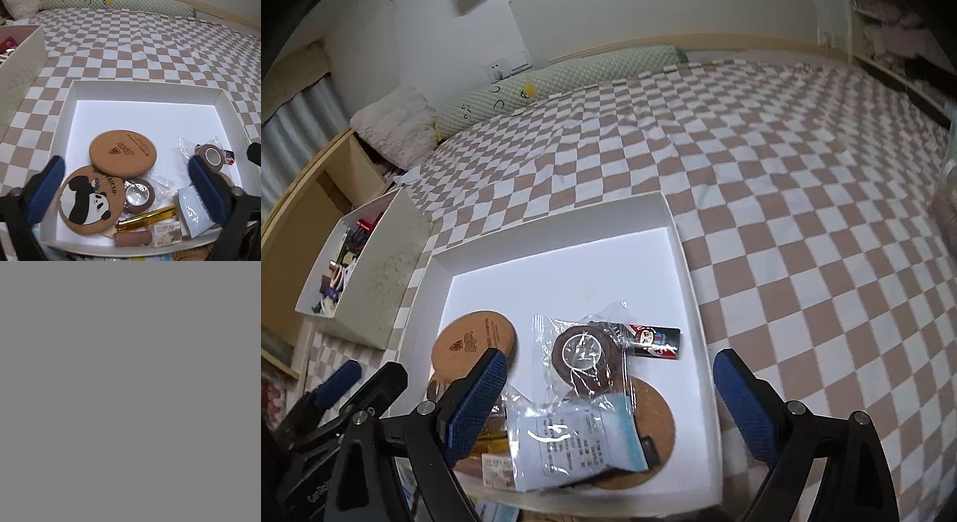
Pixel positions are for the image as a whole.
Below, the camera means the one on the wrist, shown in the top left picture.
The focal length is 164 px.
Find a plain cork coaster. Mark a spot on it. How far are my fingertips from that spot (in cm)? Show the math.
Where the fingertips would meet: pixel (125, 155), depth: about 13.1 cm
Plain cork coaster: pixel (123, 152), depth: about 22.3 cm
Ahead = object depth - fingertip depth = 22.3 - 13.1 = 9.2 cm
Right of the fingertips: about -0.3 cm
Down from the fingertips: about 2.1 cm
Distance = sqrt(ahead^2 + right^2 + down^2) = sqrt(9.2^2 + (-0.3)^2 + 2.1^2) = 9.4 cm
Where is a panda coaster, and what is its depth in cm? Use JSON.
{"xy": [91, 198], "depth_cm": 18.1}
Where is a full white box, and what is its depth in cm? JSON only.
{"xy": [1, 95], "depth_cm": 22.5}
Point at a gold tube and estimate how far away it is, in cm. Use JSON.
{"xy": [147, 216], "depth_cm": 16.8}
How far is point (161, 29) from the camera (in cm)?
60.2
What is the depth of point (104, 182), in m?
0.193
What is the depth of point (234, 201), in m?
0.061
